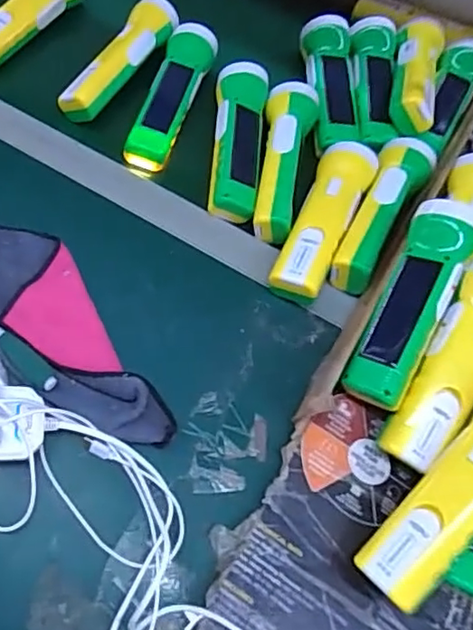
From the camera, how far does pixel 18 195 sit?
0.485m

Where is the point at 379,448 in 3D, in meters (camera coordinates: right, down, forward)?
(0.102, 0.099, 0.471)

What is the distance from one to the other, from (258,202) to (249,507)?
257 millimetres

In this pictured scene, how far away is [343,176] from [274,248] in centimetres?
9.5

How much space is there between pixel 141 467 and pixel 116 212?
226 millimetres

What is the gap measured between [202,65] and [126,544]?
461 mm

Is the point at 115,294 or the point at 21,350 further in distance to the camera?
the point at 115,294

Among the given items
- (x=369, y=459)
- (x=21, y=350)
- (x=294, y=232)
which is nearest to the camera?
(x=21, y=350)

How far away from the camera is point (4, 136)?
20.08 inches

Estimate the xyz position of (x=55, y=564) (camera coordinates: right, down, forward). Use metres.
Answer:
(-0.129, 0.173, 0.391)

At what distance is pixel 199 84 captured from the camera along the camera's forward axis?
588 millimetres

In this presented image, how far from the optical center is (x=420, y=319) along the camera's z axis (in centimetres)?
46.7

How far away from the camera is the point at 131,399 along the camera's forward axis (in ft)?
1.412

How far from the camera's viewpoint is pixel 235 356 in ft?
1.588

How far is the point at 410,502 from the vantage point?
42.3cm

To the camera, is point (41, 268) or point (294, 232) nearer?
point (41, 268)

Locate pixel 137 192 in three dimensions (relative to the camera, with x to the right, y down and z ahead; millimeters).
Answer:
(-97, -120, 527)

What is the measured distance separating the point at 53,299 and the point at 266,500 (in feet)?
0.734

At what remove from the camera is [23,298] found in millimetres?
441

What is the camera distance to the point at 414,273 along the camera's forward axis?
1.577ft

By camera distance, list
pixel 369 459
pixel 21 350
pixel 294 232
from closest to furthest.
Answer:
1. pixel 21 350
2. pixel 369 459
3. pixel 294 232

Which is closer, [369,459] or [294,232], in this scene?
[369,459]

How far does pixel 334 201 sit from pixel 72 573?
0.376 m
